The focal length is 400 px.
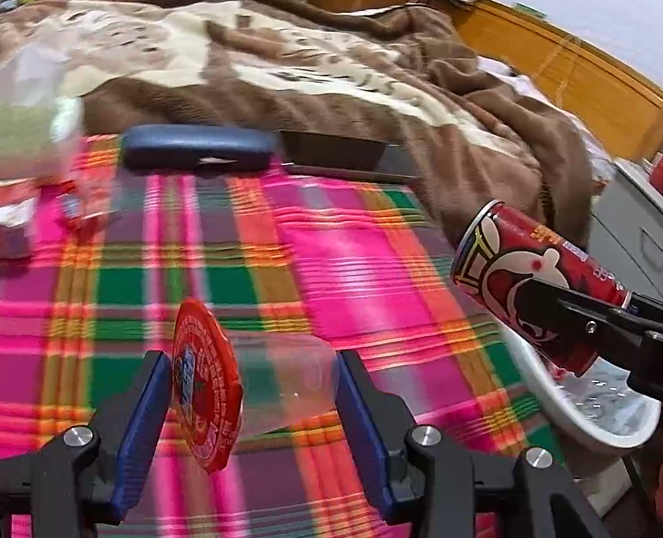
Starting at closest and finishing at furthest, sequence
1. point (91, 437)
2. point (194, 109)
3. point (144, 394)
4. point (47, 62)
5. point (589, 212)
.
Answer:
point (91, 437) < point (144, 394) < point (47, 62) < point (194, 109) < point (589, 212)

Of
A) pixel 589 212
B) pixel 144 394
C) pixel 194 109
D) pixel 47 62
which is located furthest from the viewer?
pixel 589 212

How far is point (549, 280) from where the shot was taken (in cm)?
15.5

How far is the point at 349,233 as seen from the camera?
342mm

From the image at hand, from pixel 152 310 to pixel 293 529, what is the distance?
0.154 meters

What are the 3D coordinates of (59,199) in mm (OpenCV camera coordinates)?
(-206, -54, 251)

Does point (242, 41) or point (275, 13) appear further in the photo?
point (275, 13)

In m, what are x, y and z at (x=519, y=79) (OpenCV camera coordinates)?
(0.736, -0.681, 1.257)

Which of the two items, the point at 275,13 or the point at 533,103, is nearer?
the point at 533,103

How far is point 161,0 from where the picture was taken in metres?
1.118

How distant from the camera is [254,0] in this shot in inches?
48.73

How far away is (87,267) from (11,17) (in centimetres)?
117.4

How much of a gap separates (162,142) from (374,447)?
334mm

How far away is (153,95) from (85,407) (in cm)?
44.9

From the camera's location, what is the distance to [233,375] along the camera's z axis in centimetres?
8.4

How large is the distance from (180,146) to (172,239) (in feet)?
0.348

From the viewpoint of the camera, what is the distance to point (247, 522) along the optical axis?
160 millimetres

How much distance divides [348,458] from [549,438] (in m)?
0.161

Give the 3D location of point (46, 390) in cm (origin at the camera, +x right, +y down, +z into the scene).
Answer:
(-15.0, 6.9, 16.8)

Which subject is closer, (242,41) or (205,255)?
(205,255)

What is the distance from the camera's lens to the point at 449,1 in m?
1.554

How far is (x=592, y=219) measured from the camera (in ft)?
2.816

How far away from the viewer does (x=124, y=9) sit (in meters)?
1.004
